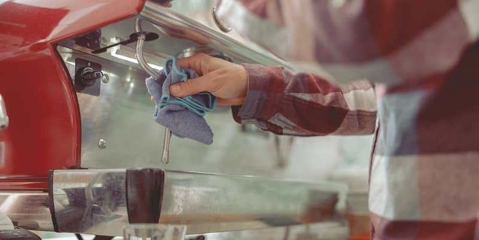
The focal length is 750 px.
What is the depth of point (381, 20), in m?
0.770
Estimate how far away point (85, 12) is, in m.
1.036
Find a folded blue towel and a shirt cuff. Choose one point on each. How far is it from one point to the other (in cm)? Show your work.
Folded blue towel: at (181, 107), depth ≈ 106.5 cm
Shirt cuff: at (252, 94), depth ≈ 111.4 cm
Gap across the image ≈ 10.5 cm
Depth gap = 111.4 - 106.5 = 4.9 cm
Straight-line distance = sqrt(gap across the image^2 + depth gap^2) = sqrt(10.5^2 + 4.9^2) = 11.6 cm
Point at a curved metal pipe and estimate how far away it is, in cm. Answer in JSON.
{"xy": [156, 77], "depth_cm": 108.1}
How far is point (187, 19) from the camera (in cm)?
103.1
